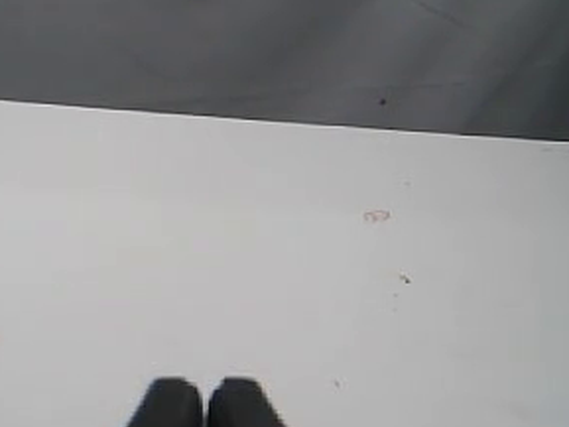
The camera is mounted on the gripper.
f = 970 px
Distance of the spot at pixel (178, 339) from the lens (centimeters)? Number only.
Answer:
46.3
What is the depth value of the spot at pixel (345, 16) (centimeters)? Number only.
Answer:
101.0
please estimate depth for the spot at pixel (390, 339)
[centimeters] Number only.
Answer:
47.8
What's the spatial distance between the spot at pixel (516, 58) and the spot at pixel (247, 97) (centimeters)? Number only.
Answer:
28.2
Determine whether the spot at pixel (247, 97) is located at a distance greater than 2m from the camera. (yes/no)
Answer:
no
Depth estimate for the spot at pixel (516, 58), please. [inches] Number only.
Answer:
41.0
